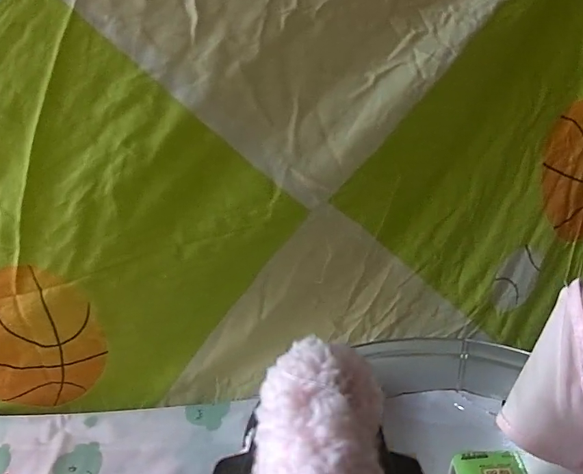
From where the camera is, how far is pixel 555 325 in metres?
0.17

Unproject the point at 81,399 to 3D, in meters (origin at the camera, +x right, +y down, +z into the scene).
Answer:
(-0.200, 0.141, 0.333)

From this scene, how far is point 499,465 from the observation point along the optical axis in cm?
21.5

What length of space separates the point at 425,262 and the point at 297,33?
0.749 ft

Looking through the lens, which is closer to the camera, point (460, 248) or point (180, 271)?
point (180, 271)

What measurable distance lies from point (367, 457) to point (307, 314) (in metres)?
0.29

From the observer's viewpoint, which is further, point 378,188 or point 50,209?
point 378,188

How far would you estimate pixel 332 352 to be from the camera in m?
0.10

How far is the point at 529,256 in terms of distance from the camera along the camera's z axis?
15.00 inches

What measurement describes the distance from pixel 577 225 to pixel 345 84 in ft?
0.97

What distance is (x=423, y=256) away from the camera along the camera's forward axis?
1.212 ft

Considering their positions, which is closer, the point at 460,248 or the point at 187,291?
the point at 187,291

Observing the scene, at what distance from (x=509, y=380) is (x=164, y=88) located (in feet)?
1.18

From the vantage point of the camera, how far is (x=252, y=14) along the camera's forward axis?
270 mm

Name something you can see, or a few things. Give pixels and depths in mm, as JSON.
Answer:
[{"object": "basketball-print sheet", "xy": [226, 123], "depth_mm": 286}, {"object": "basin", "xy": [438, 356], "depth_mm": 337}, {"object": "small green packet", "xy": [490, 472], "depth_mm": 209}]

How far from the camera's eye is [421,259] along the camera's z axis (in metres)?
0.37

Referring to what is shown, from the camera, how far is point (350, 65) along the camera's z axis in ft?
0.97

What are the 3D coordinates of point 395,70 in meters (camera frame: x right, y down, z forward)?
(0.077, -0.133, 0.303)
